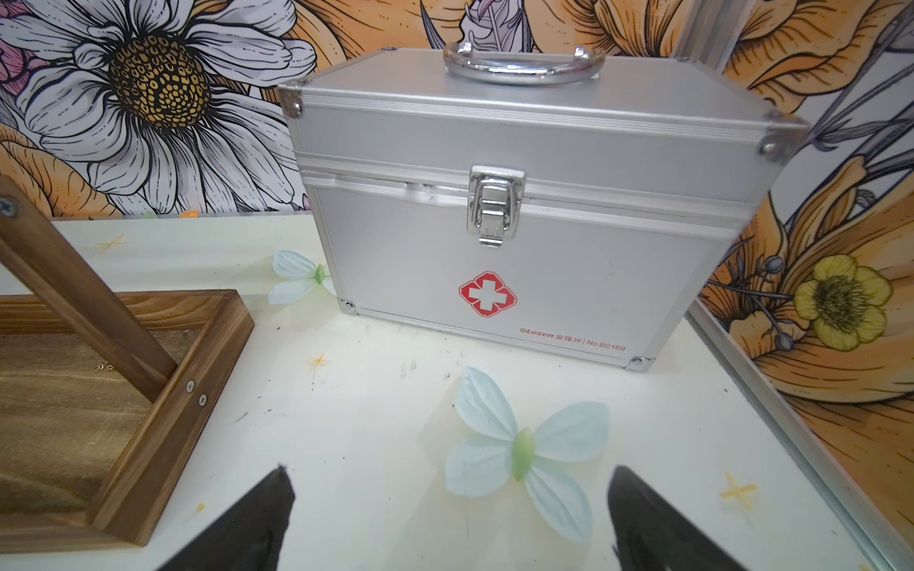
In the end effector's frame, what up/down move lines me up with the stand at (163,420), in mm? Down 49mm
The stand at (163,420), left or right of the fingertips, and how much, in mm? Left 162mm
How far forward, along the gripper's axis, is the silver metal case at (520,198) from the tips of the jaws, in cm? 11.8cm
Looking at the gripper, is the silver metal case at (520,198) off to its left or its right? Right
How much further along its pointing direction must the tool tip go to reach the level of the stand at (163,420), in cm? 6.8cm
